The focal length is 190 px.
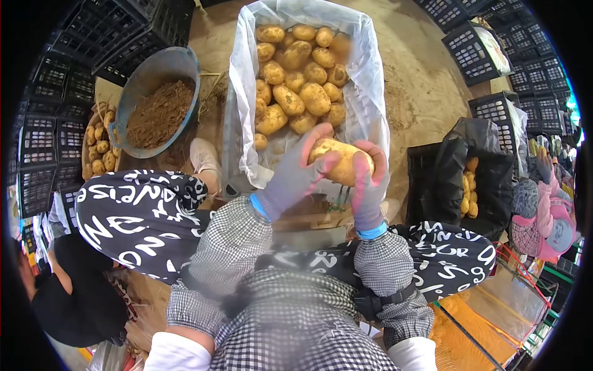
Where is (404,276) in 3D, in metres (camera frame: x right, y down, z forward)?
(0.187, 0.155, 0.278)

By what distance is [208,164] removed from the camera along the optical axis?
0.543m

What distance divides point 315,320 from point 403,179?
0.636 metres

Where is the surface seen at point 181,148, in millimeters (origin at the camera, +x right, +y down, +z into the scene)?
(-451, -156, 611)

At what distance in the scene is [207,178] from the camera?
500mm

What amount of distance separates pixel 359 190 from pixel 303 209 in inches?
14.45

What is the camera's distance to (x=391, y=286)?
0.903ft

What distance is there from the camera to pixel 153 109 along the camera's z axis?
50.3 centimetres

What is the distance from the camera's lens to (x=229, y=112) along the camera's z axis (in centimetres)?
34.2

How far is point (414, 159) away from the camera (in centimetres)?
64.9

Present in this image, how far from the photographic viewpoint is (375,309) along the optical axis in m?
0.289

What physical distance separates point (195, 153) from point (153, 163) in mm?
249

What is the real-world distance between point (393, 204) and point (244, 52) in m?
0.677

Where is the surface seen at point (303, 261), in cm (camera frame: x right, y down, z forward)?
(0.7, 14.4, 36.2)

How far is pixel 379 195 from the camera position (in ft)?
0.980

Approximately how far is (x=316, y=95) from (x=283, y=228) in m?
0.453

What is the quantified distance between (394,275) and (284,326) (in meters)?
0.198

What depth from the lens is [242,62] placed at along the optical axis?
0.337m
